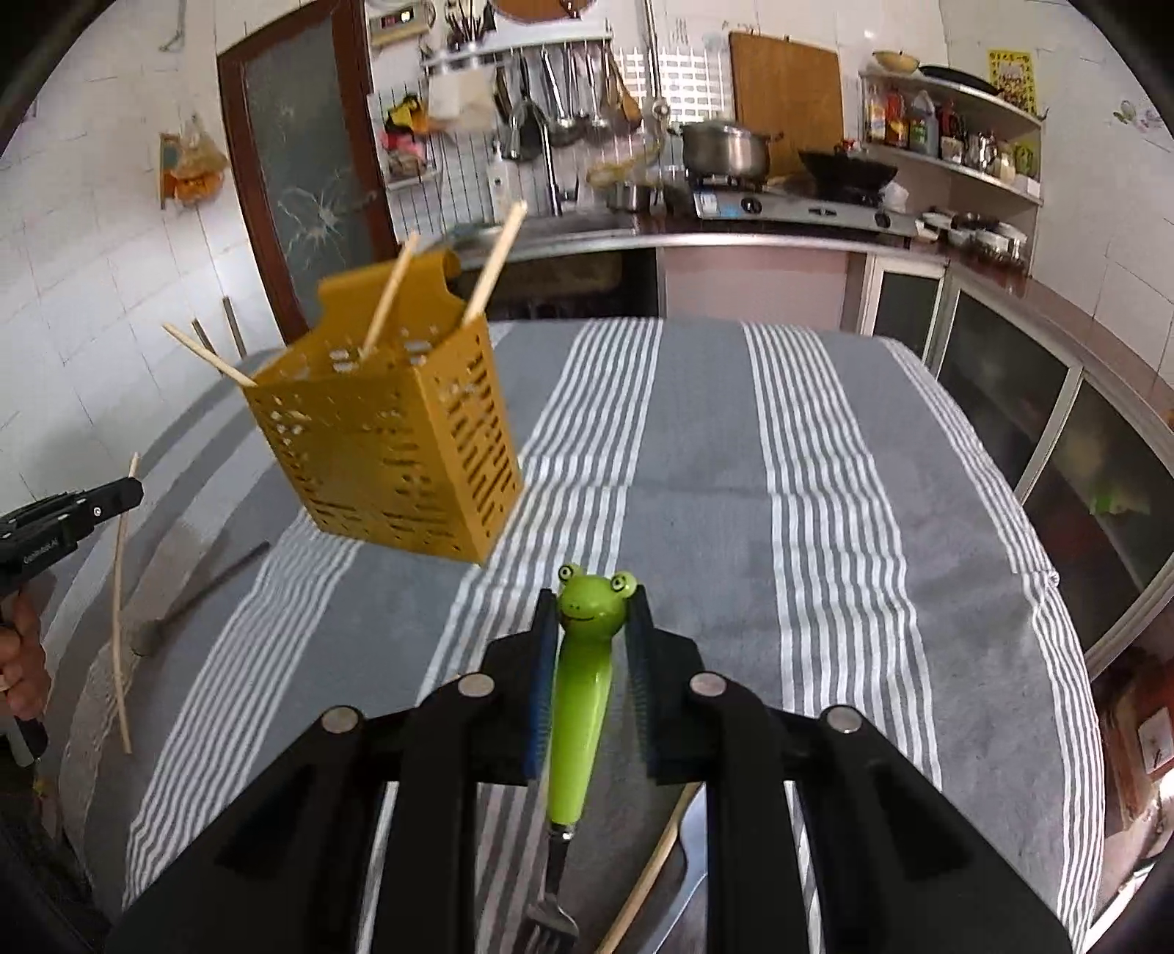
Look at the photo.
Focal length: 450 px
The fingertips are ninety-one millimetres off the work surface.
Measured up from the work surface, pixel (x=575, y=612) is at one hundred five millimetres.
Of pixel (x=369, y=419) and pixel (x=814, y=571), pixel (x=814, y=571) is lower.
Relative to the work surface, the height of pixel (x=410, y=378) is one hundred twenty-three millimetres.
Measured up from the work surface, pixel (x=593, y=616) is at one hundred four millimetres.
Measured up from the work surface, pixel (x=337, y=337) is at one hundred eighteen millimetres.
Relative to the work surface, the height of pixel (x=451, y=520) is thirty-five millimetres.
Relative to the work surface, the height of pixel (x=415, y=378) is one hundred twenty-two millimetres.
